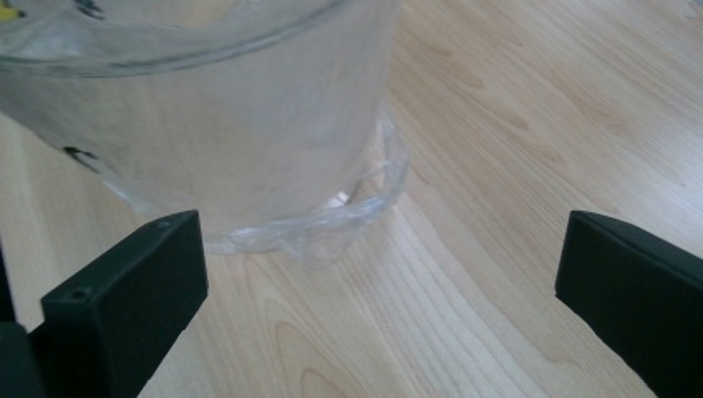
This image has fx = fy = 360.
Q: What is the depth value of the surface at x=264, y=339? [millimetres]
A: 204 mm from the camera.
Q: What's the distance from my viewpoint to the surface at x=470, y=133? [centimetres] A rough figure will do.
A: Estimated at 27 cm.
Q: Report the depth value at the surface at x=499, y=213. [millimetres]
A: About 240 mm.
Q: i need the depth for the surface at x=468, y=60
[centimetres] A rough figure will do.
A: Looks like 30 cm.
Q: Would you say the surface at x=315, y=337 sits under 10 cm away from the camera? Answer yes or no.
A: No
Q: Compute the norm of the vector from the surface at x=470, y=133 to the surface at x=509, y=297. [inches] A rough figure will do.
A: ~5 in
